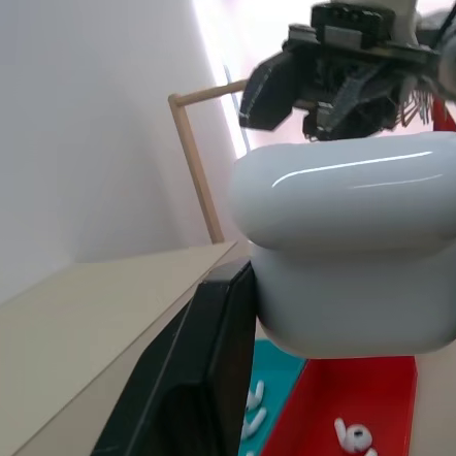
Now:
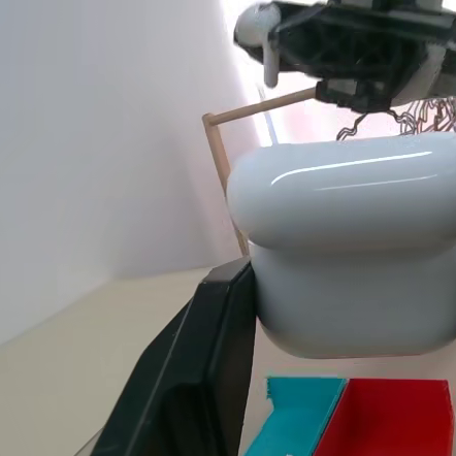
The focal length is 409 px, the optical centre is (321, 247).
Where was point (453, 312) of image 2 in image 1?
on the gripper
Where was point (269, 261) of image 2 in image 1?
on the gripper
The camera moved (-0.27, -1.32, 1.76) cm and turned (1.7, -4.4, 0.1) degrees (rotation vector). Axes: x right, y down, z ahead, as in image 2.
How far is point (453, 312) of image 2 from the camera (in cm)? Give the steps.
In image 1: it moves with the camera, so can't triangulate
Depth by eye ≈ 8.5 cm
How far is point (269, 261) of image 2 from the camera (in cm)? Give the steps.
In image 1: it moves with the camera, so can't triangulate
Depth by eye ≈ 8.6 cm
